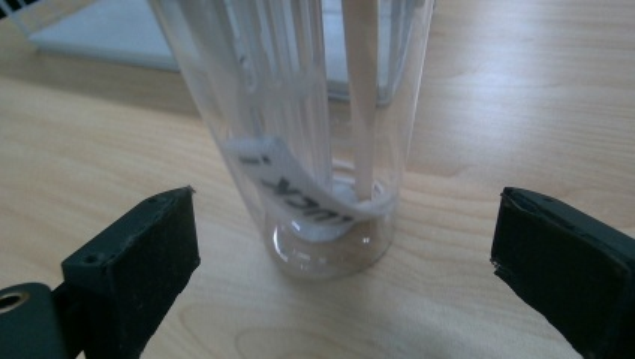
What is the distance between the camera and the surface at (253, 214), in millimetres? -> Somewhere near 149 mm.
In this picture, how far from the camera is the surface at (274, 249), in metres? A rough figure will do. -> Depth: 0.16 m.
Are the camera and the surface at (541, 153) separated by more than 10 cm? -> yes
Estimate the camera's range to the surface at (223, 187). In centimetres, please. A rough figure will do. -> The depth is 19 cm.
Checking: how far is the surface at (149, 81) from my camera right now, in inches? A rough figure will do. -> Looks like 11 in.
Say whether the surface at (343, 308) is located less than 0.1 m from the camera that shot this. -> no
